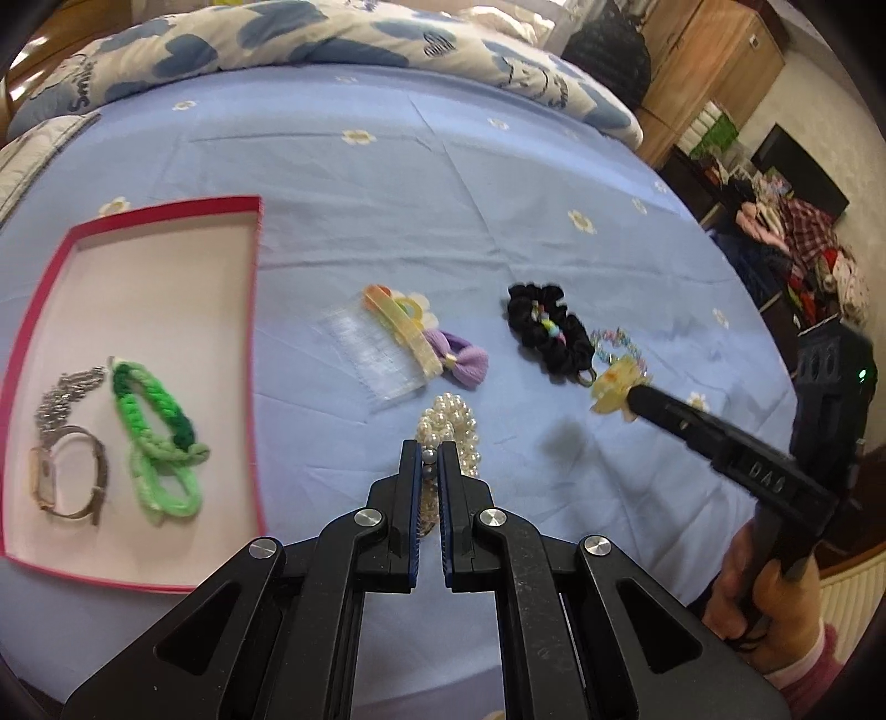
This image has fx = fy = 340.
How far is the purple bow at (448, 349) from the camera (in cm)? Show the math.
Actual size ~ 5.0 cm
Opposite edges: (423, 331), (485, 375)
Size in pixels = sqrt((485 - 423)**2 + (375 - 331)**2) = 76 px
Distance = focal length * actual size / size in pixels = 340 * 5.0 / 76 = 22.4 cm
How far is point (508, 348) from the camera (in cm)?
25.8
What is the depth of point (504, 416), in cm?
22.4
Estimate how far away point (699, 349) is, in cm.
36.2
